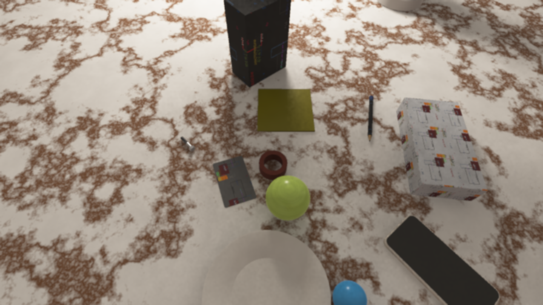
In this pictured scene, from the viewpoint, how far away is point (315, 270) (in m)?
0.379

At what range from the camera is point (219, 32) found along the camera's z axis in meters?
0.681

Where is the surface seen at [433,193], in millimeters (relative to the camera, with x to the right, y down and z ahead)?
(261, 66, 447)

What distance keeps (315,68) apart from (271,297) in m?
0.466

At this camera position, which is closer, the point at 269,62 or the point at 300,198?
the point at 300,198

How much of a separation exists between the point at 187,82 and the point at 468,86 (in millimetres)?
606

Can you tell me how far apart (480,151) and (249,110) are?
43.8 centimetres

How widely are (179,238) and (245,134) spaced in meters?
0.213

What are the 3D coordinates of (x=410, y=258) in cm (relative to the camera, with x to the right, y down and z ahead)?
(20.0, 15.3, 39.7)

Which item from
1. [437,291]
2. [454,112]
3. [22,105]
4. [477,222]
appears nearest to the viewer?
[437,291]

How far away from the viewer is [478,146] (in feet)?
1.690

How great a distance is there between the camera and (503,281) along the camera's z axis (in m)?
0.391

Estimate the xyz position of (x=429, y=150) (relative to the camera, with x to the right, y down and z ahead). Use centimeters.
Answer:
(26.2, -0.4, 45.8)

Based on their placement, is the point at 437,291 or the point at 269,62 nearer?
the point at 437,291

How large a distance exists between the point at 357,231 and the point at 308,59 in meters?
0.398

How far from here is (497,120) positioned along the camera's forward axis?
1.802 ft

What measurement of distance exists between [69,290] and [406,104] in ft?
1.986

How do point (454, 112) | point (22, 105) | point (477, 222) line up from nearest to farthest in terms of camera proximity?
point (477, 222), point (454, 112), point (22, 105)

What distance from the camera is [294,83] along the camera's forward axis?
593mm

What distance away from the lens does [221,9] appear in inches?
28.94

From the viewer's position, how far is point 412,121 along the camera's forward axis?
0.490 m

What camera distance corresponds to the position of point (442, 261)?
39.6 cm
